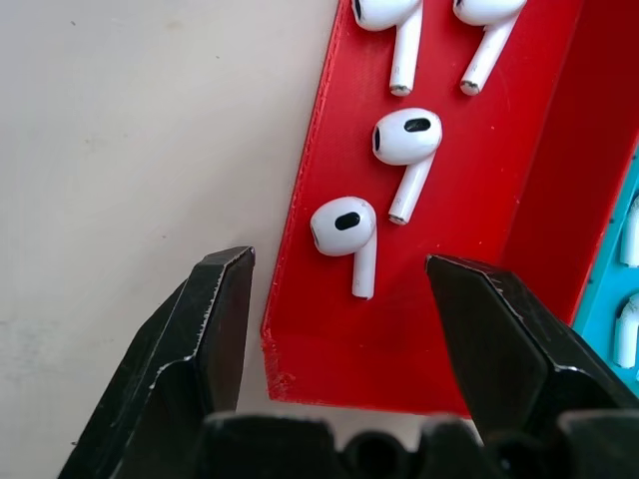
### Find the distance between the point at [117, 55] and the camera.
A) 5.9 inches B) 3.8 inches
B) 3.8 inches

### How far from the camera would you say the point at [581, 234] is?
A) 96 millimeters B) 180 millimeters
A) 96 millimeters

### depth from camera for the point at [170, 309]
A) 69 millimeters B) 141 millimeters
A) 69 millimeters

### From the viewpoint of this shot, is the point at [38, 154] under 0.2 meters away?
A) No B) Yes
B) Yes

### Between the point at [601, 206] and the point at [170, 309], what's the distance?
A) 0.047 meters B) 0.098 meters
B) 0.098 meters

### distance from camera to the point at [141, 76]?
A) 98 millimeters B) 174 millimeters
A) 98 millimeters

